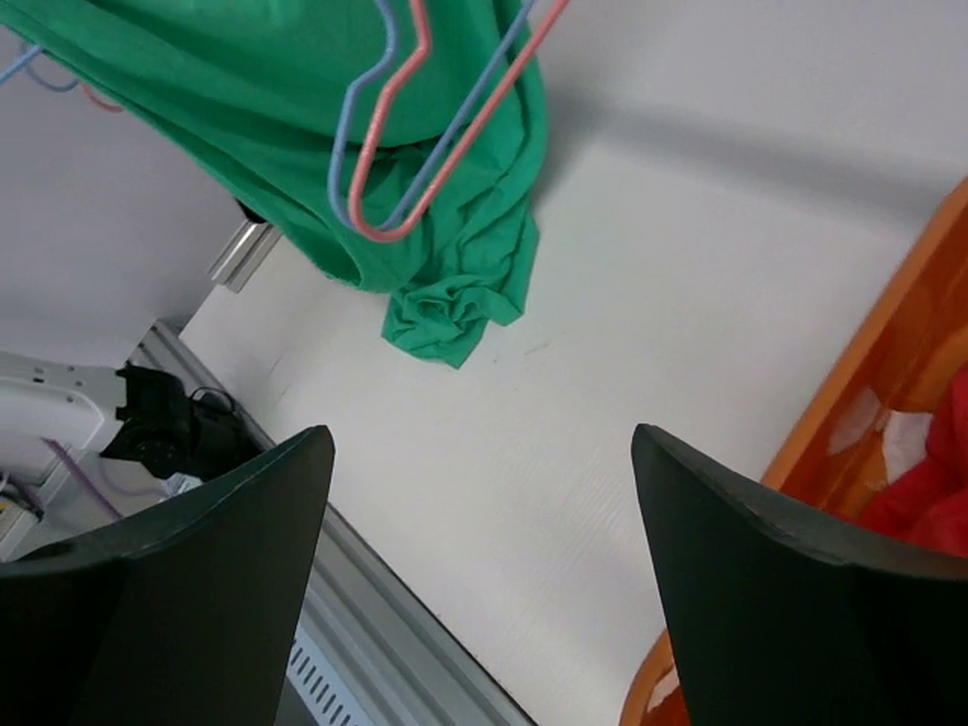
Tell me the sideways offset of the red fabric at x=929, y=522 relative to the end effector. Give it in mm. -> right by 190 mm
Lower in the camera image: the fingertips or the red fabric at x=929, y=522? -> the red fabric at x=929, y=522
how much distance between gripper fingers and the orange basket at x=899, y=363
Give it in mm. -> 265 mm
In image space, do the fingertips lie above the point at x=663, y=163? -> no
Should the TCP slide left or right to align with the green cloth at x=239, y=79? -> left
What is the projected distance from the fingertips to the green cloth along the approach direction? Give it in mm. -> 303 mm
